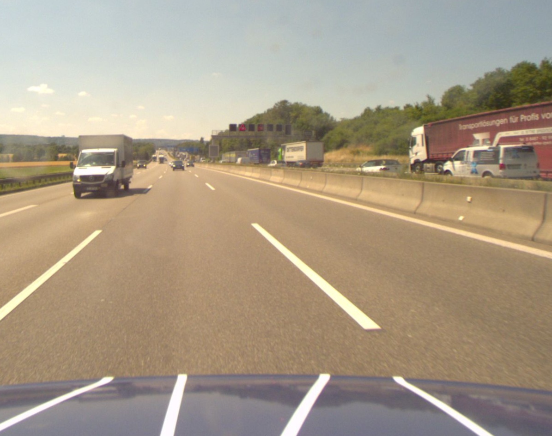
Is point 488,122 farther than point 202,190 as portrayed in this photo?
Yes

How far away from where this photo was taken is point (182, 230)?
9.95 meters

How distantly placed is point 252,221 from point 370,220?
9.62ft

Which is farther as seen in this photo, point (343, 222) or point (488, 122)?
point (488, 122)

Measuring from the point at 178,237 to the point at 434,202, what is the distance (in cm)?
606

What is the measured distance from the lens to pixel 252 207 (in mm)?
14145

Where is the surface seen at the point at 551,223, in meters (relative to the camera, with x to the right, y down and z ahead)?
(4.17, 0.01, 7.92)

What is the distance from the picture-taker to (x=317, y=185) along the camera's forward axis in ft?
63.3

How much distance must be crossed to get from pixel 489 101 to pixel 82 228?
65840mm

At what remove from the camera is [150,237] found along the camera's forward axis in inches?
351

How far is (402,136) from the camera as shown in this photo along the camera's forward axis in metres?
71.6

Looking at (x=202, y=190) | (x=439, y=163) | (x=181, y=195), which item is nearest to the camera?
(x=181, y=195)

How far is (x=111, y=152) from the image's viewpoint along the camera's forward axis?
1861cm

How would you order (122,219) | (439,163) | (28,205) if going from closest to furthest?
(122,219)
(28,205)
(439,163)

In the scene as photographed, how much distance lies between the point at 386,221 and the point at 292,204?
443cm

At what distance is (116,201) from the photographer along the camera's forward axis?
54.6 feet

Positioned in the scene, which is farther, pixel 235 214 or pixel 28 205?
pixel 28 205

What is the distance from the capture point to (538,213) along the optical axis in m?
8.19

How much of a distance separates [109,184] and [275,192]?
7.61 meters

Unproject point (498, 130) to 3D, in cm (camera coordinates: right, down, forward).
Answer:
(1232, -525, 2754)

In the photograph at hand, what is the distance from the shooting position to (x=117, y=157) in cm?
1857

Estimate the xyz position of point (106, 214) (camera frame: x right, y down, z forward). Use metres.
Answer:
(-5.47, -0.06, 12.63)

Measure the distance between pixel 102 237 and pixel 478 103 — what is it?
66844 millimetres
